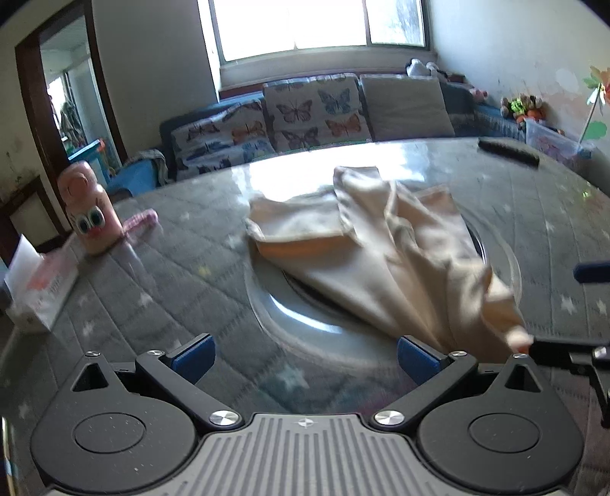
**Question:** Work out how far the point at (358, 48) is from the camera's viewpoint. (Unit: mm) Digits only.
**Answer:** 1985

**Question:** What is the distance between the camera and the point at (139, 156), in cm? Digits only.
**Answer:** 141.1

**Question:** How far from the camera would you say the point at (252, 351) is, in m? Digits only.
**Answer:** 0.222

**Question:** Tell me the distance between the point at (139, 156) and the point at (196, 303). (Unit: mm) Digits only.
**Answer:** 1624

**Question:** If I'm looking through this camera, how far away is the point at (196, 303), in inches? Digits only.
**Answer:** 10.7

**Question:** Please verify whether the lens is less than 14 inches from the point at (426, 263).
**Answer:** Yes

